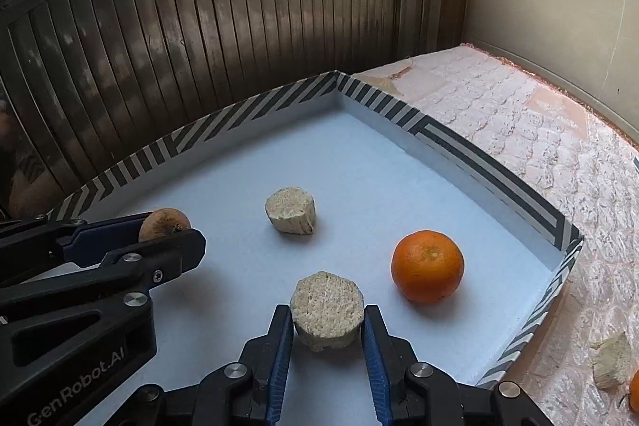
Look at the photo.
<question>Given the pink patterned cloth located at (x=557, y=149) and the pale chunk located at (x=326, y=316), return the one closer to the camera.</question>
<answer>the pale chunk</answer>
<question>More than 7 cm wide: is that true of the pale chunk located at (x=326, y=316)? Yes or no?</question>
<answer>no</answer>
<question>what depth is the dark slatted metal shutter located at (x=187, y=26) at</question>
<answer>23.4 cm</answer>
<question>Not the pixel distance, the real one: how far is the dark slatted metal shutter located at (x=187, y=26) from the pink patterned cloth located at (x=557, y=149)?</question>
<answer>41.7 cm</answer>
